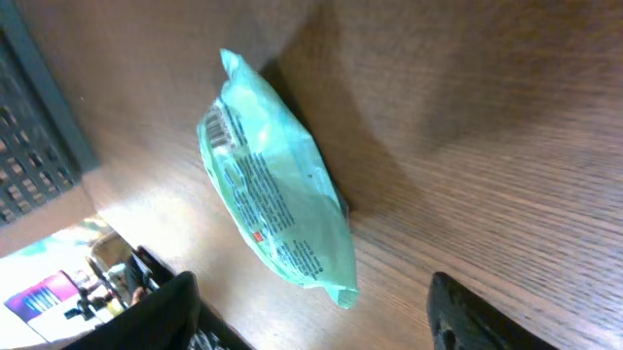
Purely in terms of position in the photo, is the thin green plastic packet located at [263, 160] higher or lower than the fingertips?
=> higher
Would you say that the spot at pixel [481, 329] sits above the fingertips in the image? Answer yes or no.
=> no
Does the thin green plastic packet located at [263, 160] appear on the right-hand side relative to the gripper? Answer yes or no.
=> no
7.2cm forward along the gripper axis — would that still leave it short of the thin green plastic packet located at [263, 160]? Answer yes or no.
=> no
